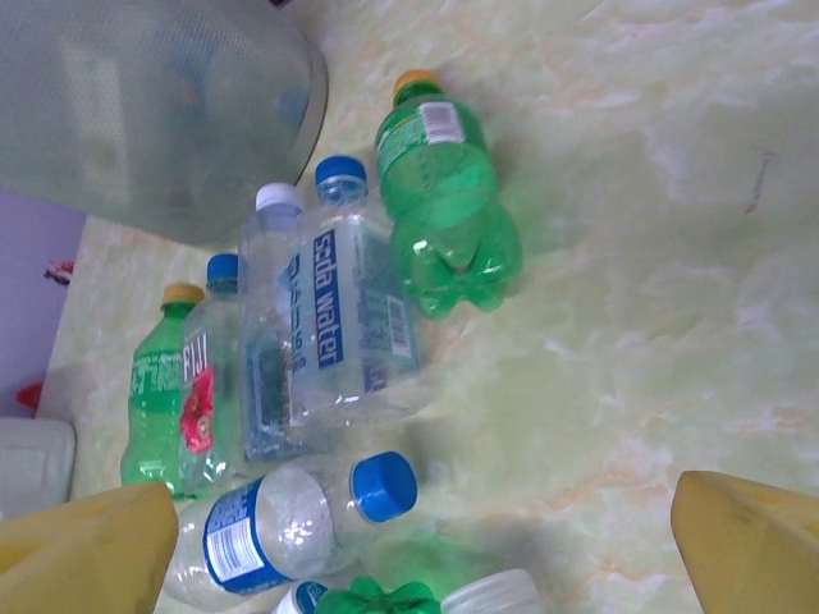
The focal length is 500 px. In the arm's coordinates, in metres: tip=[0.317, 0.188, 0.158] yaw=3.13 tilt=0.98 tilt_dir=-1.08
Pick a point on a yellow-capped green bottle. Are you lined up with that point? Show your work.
Yellow-capped green bottle: pixel (160, 398)
Going straight down, the gripper lands at: (633, 499)
Offset right in the picture ≈ -0.279 m
Offset up in the picture ≈ 0.071 m
Picture right, in the arm's axes = (cos(yaw), sin(yaw)) = (cos(3.13), sin(3.13)) = (-1.000, 0.012)
Picture up, in the arm's axes = (-sin(yaw), cos(yaw)) = (-0.012, -1.000)
Move = offset right · picture right + offset up · picture up = -0.279 · (-1.000, 0.012) + 0.071 · (-0.012, -1.000) = (0.278, -0.074) m
New position = tip + move = (0.317, 0.188) + (0.278, -0.074) = (0.595, 0.114) m
Length of the move = √(0.278² + (-0.074)²) = 0.288 m
Lined up (within 0.02 m)? 0.288 ≥ 0.02, so no
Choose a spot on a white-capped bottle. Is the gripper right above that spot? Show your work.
White-capped bottle: pixel (266, 333)
Going straight down, the gripper lands at: (633, 499)
Offset right in the picture ≈ -0.171 m
Offset up in the picture ≈ 0.095 m
Picture right, in the arm's axes = (cos(yaw), sin(yaw)) = (cos(3.13), sin(3.13)) = (-1.000, 0.012)
Picture up, in the arm's axes = (-sin(yaw), cos(yaw)) = (-0.012, -1.000)
Move = offset right · picture right + offset up · picture up = -0.171 · (-1.000, 0.012) + 0.095 · (-0.012, -1.000) = (0.170, -0.097) m
New position = tip + move = (0.317, 0.188) + (0.170, -0.097) = (0.487, 0.091) m
Length of the move = √(0.170² + (-0.097)²) = 0.196 m
Lined up (within 0.02 m)? 0.196 ≥ 0.02, so no
